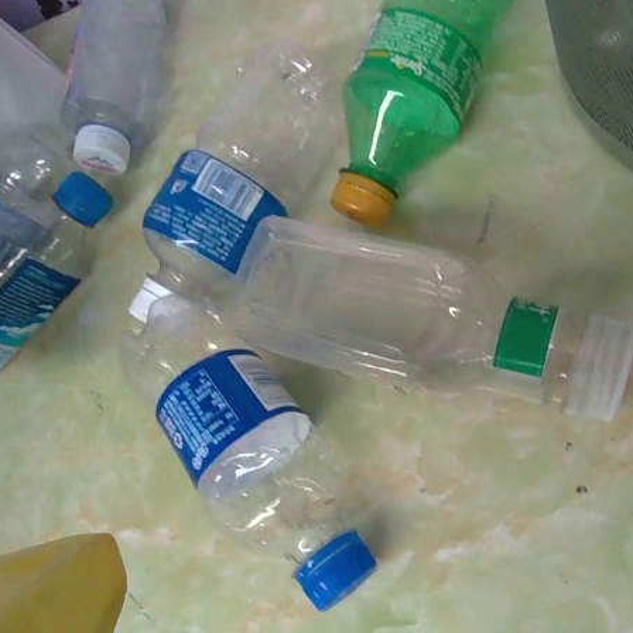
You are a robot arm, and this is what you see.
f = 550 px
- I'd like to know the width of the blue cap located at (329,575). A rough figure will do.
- about 20mm
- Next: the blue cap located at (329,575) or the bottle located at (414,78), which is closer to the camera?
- the blue cap
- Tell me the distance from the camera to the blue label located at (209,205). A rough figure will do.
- about 264mm
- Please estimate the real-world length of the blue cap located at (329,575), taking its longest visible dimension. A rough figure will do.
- about 29mm
